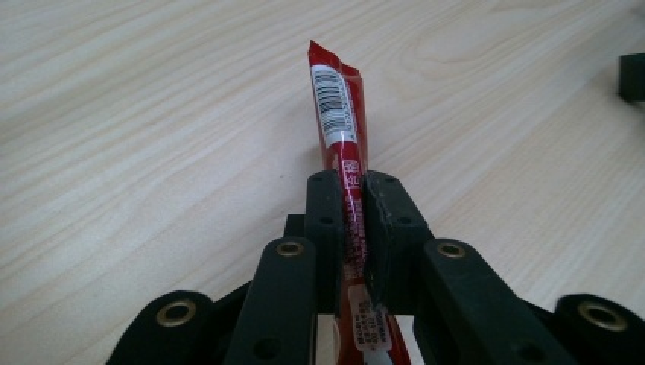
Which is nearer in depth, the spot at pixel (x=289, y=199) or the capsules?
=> I can't see the capsules here.
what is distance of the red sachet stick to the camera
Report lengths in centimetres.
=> 11.4cm.
